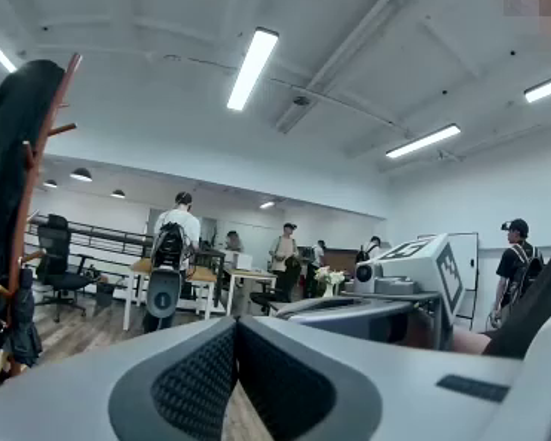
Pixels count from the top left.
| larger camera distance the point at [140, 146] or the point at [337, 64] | the point at [140, 146] |
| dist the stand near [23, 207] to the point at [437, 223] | 5.2 metres |
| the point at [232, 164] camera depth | 3.6 metres |
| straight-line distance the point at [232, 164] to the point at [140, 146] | 1.5 metres |
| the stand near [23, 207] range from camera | 0.4 metres |
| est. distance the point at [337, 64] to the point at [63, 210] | 5.6 metres |
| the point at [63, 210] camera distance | 3.4 metres |
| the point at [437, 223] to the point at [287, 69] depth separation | 1.3 metres |
